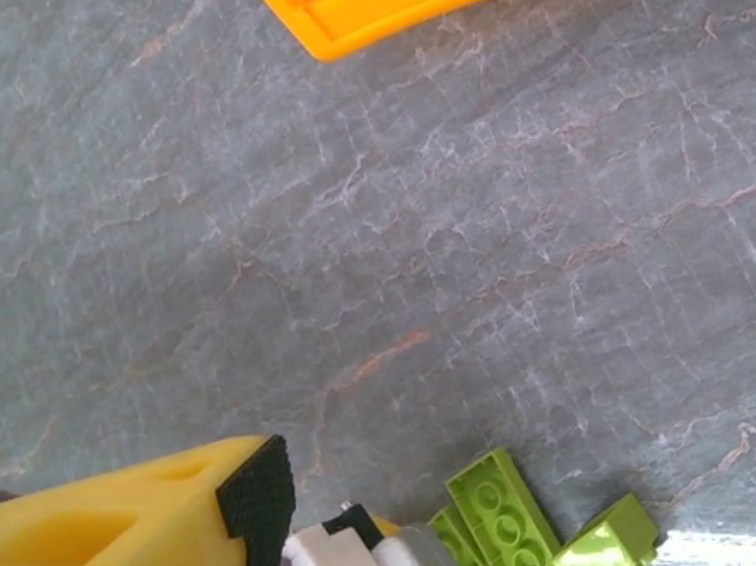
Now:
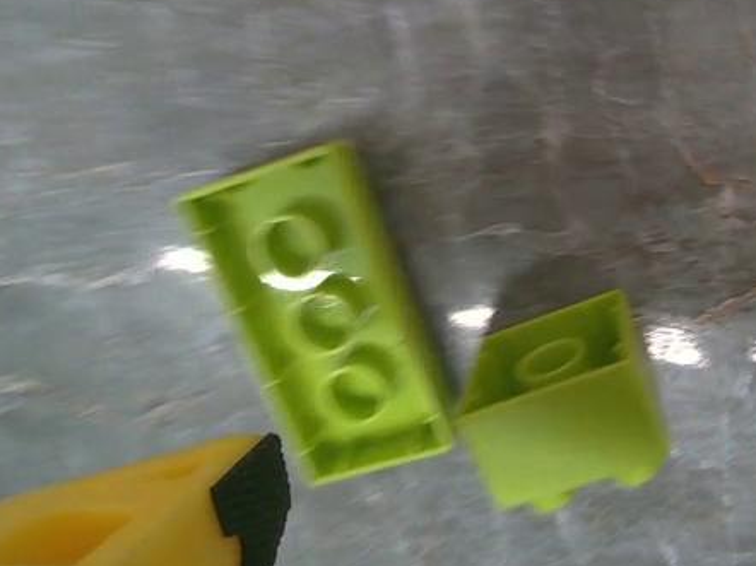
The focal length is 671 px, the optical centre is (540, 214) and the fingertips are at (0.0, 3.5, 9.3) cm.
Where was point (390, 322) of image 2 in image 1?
[534, 526]
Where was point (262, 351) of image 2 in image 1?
[486, 547]
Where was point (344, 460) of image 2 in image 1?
out of view
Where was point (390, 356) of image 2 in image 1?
[539, 544]
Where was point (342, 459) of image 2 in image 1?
out of view
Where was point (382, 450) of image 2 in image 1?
out of view
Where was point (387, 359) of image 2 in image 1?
[538, 545]
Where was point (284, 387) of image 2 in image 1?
[497, 564]
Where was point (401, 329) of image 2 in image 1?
[539, 529]
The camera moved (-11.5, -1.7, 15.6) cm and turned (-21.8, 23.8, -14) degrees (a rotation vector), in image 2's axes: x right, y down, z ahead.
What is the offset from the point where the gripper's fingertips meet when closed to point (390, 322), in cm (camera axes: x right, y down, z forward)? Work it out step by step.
Match in image 1: (534, 526)
Lens distortion: small
With the camera's turn undone = (534, 526) rotated by (21.8, -23.8, 14) degrees = (203, 222)
Shift in x = 203 - 390 = -187 px
Pixels from centre = 203 - 540 = -337 px
Depth = (focal length · move right - pixels from centre · move ahead) / shift = (671 · (-11.5) - (-337) · 15.6) / (-187) = (-7716.5 - (-5257.2)) / (-187) = -2459.3 / (-187) = 13.2 cm
Right of the camera = (x - centre x) · depth / focal length = (390 - 540) · 13.2 / 671 = -3.0 cm
Down from the camera = (y - centre y) · depth / focal length = (322 - 214) · 13.2 / 671 = 2.1 cm
Offset = (right, down, depth) - fingertips = (-3.0, 2.1, 13.2) - (0.0, 3.5, 9.3) = (-3.0, -1.4, 3.9) cm
Between the fingers? no
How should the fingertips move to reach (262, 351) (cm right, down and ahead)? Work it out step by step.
Match in image 1: (486, 547)
Lens distortion: small
With the camera's turn undone = (486, 547) rotated by (21.8, -23.8, 14) degrees = (145, 234)
Shift in x = 145 - 262 = -117 px
Pixels from centre = 145 - 540 = -395 px
Depth = (focal length · move right - pixels from centre · move ahead) / shift = (671 · (-11.5) - (-395) · 15.6) / (-117) = (-7716.5 - (-6162)) / (-117) = -1554.5 / (-117) = 13.3 cm
Right of the camera = (x - centre x) · depth / focal length = (262 - 540) · 13.3 / 671 = -5.5 cm
Down from the camera = (y - centre y) · depth / focal length = (351 - 214) · 13.3 / 671 = 2.7 cm
Offset = (right, down, depth) - fingertips = (-5.5, 2.7, 13.3) - (0.0, 3.5, 9.3) = (-5.5, -0.8, 4.0) cm
Between the fingers? no
